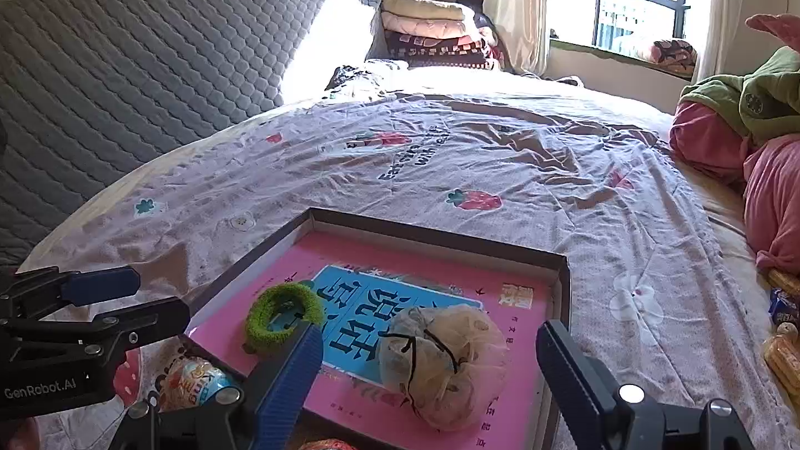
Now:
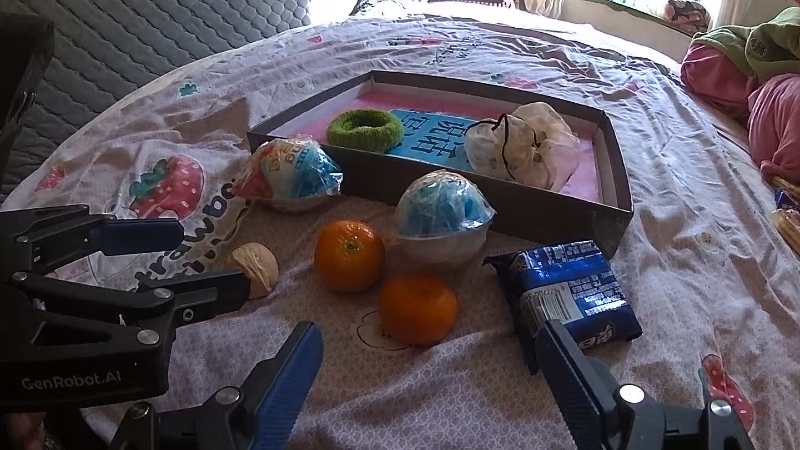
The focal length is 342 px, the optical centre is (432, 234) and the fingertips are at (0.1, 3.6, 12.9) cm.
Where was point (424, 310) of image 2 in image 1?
out of view
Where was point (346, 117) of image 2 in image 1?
[267, 298]
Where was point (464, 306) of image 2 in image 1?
out of view
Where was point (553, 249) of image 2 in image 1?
out of view
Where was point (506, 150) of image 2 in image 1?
[412, 385]
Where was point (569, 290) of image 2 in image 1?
out of view
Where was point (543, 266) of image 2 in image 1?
out of view
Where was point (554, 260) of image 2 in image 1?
out of view
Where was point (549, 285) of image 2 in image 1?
out of view
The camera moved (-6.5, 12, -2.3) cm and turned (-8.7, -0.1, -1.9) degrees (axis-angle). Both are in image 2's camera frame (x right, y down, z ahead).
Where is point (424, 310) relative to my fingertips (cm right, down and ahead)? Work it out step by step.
Match in image 1: out of view, so can't triangulate
Depth by eye: about 15.4 cm
Right of the camera = (x - centre x) * depth / focal length = (424 - 432) * 15.4 / 342 = -0.4 cm
Down from the camera = (y - centre y) * depth / focal length = (310 - 234) * 15.4 / 342 = 3.4 cm
Offset = (right, down, depth) - fingertips = (-0.4, 3.4, 15.4) - (0.1, 3.6, 12.9) = (-0.5, -0.2, 2.5) cm
Would the fingertips close on that exact spot? no
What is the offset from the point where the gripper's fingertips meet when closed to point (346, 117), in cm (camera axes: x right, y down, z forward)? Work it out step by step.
Match in image 1: (267, 298)
Lens distortion: too large to triangulate
Depth by eye: about 30.2 cm
Right of the camera: about -8.0 cm
Down from the camera: about -11.0 cm
Offset = (right, down, depth) - fingertips = (-8.0, -11.0, 30.2) - (0.1, 3.6, 12.9) = (-8.1, -14.6, 17.3) cm
Would the fingertips close on that exact spot? no
